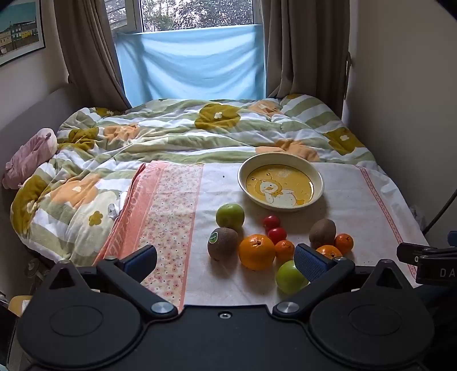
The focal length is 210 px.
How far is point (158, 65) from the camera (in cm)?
138.8
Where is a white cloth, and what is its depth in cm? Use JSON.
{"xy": [357, 200], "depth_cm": 45.2}
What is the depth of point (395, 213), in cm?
40.1
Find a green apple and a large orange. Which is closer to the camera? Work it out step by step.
Green apple: pixel (230, 216), depth ≈ 38.7 cm
Large orange: pixel (256, 252), depth ≈ 32.6 cm
Depths: 32.6 < 38.7
Closer to the camera: large orange
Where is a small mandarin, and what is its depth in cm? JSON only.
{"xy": [284, 250], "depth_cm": 34.4}
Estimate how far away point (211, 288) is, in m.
0.329
